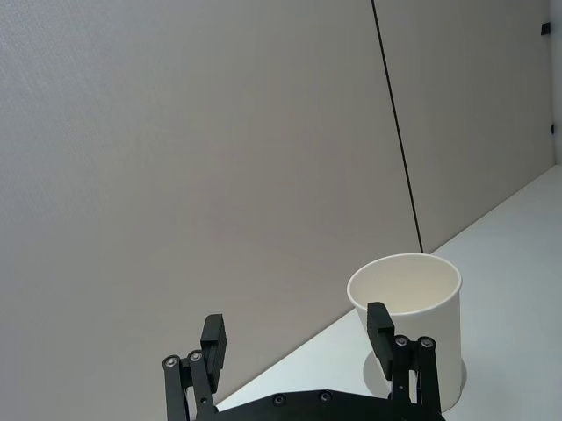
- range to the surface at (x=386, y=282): 12.3 inches
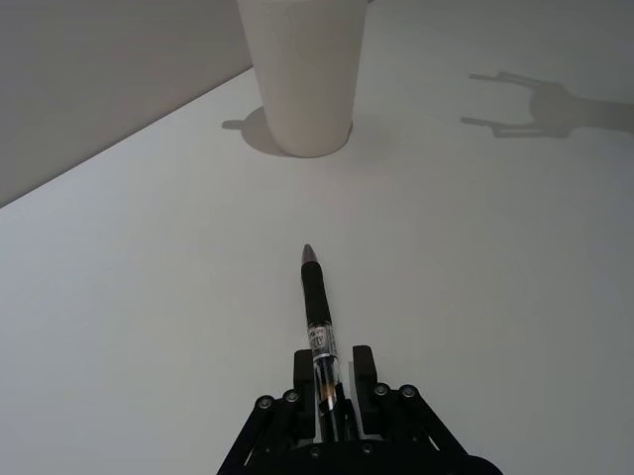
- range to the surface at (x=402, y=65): 16.7 inches
